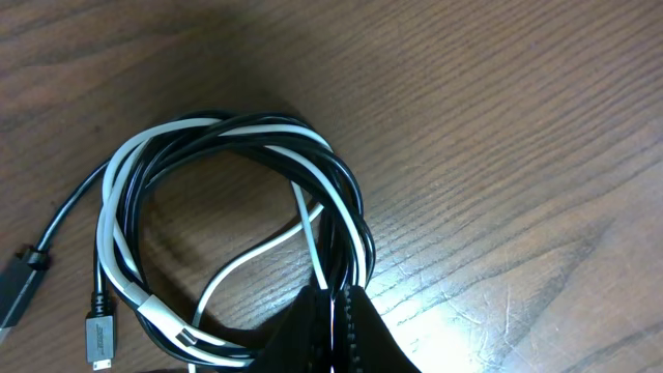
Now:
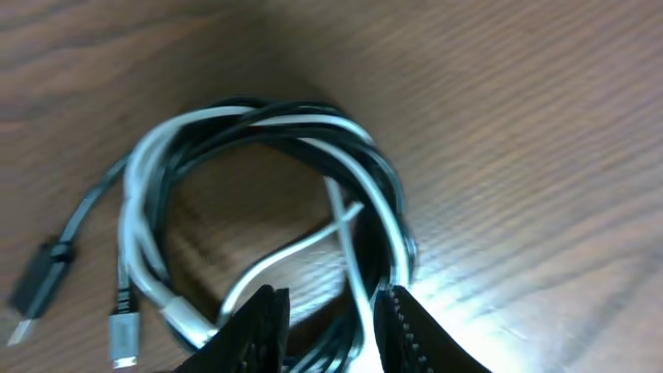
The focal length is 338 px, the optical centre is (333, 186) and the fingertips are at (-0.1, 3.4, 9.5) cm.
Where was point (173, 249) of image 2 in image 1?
[147, 253]
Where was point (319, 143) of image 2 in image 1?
[283, 150]
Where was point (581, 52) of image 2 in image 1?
[516, 64]
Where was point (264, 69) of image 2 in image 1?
[232, 82]
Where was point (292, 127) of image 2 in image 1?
[258, 137]
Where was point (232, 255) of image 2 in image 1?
[205, 256]
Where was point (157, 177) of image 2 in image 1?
[130, 186]
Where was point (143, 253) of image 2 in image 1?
[117, 258]
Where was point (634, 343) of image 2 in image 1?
[571, 321]
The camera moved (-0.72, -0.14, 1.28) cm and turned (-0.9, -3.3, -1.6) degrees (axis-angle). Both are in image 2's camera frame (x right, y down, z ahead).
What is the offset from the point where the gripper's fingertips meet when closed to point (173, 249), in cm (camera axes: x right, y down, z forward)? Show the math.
In image 1: (147, 253)
Lens distortion: small
Corrected for the turn = (147, 253) rotated by (0.9, 3.3, 1.6) degrees = (170, 241)
Shift in y = 241 - 249 = -8 px, too small to triangulate
Depth ≈ 14.5 cm
Right of the camera = (x - centre x) * depth / focal length = (173 - 333) * 14.5 / 338 = -6.9 cm
Down from the camera = (y - centre y) * depth / focal length = (249 - 186) * 14.5 / 338 = 2.7 cm
From the fingertips = (right, down, depth) - fingertips = (-6.9, 2.7, 14.5) - (-0.1, 3.4, 9.5) = (-6.8, -0.7, 5.0) cm
Between the fingers? no
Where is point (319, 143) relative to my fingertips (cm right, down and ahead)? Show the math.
In image 1: (283, 150)
Lens distortion: small
Corrected for the turn = (283, 150) rotated by (0.9, 3.3, 1.6) degrees = (304, 144)
Shift in x = 304 - 319 = -15 px
Pixels from centre = 304 - 333 = -29 px
Depth = (focal length * move right - pixels from centre * move ahead) / shift = (338 * (-0.72) - (-29) * 1.28) / (-15) = (-243.36 - (-37.12)) / (-15) = -206.24 / (-15) = 13.7 cm
Right of the camera = (x - centre x) * depth / focal length = (319 - 333) * 13.7 / 338 = -0.6 cm
Down from the camera = (y - centre y) * depth / focal length = (143 - 186) * 13.7 / 338 = -1.7 cm
From the fingertips = (right, down, depth) - fingertips = (-0.6, -1.7, 13.7) - (-0.1, 3.4, 9.5) = (-0.5, -5.1, 4.2) cm
Between the fingers? no
